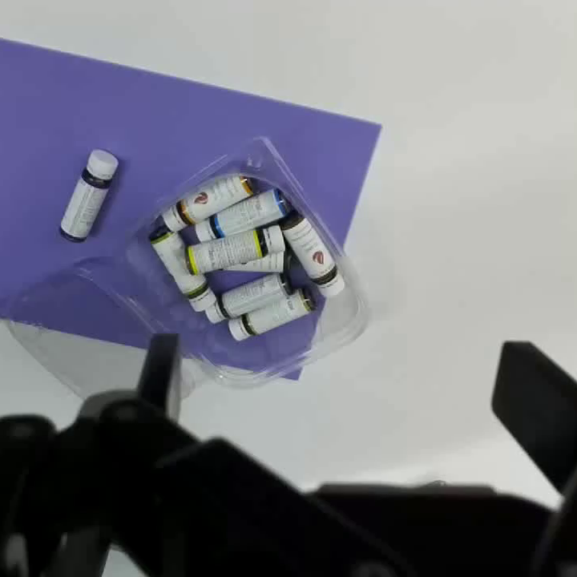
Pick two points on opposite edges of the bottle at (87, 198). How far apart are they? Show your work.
Physical size ≈ 8.3 cm
Edges: (69, 240), (108, 151)
Size in pixels = √((108 - 69)² + (240 - 151)²) = 97 px
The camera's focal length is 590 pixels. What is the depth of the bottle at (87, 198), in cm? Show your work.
Distance = focal length × physical size / size in pixels = 590 × 8.3 / 97 = 50.5 cm
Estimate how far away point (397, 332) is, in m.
0.556
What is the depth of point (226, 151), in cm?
47.1
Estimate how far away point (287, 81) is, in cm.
43.9
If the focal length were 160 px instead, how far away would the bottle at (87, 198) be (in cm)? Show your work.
Distance = focal length × physical size / size in pixels = 160 × 8.3 / 97 = 13.7 cm
